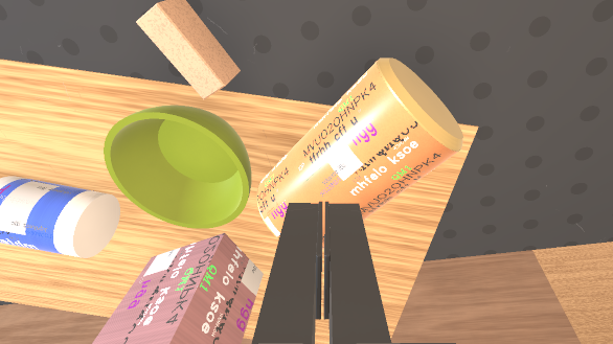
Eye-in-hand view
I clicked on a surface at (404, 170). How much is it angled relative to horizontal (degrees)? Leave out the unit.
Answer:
16
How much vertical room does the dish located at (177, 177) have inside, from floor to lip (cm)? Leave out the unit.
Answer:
3.4
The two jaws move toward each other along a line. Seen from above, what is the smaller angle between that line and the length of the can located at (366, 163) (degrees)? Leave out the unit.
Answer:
51
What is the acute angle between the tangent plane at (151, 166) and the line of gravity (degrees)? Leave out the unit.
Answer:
26
